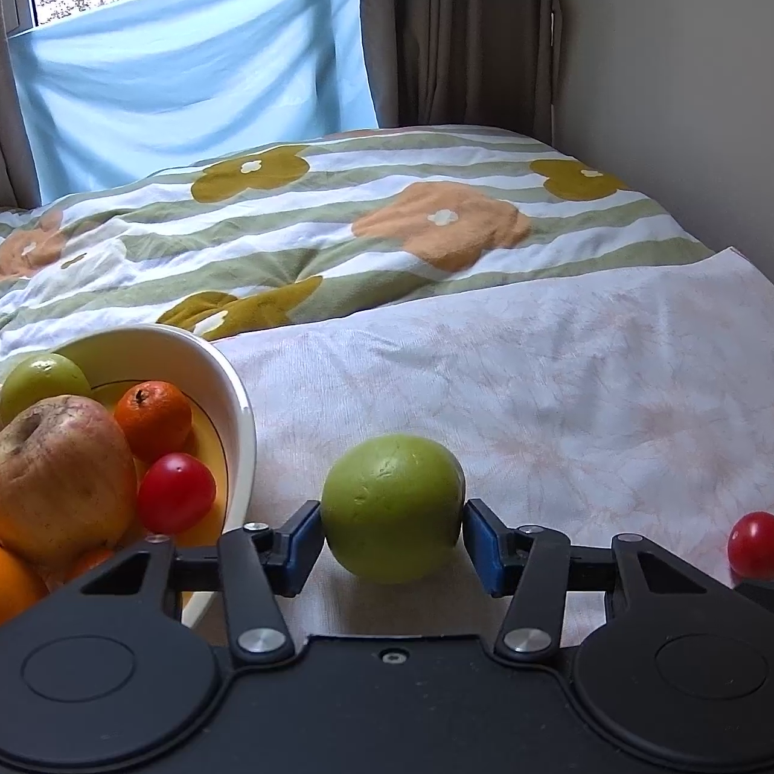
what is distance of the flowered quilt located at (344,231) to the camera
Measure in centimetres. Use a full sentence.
In this image, the depth of the flowered quilt located at (344,231) is roughly 69.3 cm.
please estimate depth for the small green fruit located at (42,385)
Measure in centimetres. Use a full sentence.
The z-distance from the camera to the small green fruit located at (42,385) is 16.6 cm.
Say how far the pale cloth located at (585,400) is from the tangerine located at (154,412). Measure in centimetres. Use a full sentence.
The direct distance between the pale cloth located at (585,400) and the tangerine located at (154,412) works out to 20.5 cm.
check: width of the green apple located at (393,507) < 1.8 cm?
No
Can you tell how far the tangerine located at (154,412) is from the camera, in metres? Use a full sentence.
The depth of the tangerine located at (154,412) is 0.177 m.
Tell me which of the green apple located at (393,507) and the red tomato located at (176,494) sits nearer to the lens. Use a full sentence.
Comparing the green apple located at (393,507) and the red tomato located at (176,494), the smaller distance from the camera belongs to the green apple.
